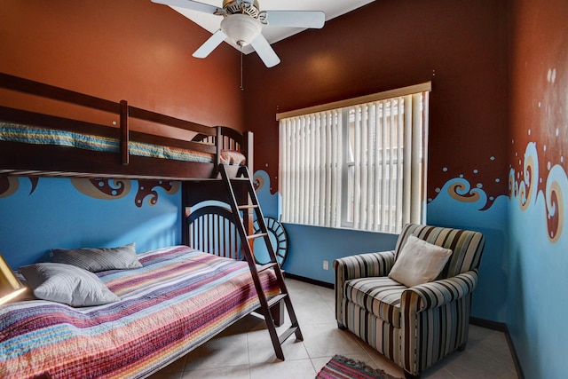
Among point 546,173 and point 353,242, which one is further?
point 353,242

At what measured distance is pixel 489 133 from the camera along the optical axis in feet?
7.68

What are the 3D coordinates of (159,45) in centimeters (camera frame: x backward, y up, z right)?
(-294, 159, -138)

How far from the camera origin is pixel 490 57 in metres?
2.32

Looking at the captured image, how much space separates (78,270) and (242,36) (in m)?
1.89

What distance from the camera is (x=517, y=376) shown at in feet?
5.71

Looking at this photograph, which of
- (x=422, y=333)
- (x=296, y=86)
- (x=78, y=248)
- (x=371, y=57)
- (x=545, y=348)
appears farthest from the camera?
(x=296, y=86)

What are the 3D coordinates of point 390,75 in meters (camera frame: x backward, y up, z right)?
(-2.82, 1.21, 1.13)

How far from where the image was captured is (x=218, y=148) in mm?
2307

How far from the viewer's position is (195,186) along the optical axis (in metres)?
3.07

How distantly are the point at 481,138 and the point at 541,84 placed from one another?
3.19ft

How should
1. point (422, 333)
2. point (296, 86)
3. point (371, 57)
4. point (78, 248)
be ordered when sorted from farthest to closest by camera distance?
point (296, 86) → point (371, 57) → point (78, 248) → point (422, 333)

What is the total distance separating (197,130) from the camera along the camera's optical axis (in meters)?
2.16

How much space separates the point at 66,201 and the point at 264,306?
1947mm

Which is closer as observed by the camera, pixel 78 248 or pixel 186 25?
pixel 78 248

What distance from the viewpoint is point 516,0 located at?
2.03 metres

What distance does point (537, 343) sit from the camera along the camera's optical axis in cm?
143

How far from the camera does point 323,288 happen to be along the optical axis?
10.6 ft

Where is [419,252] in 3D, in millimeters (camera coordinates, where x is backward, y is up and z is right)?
(-2117, -501, 1076)

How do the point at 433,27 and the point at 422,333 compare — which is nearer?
the point at 422,333

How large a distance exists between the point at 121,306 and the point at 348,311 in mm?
1623

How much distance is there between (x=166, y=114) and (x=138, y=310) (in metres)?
2.22

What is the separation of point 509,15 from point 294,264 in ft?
10.8
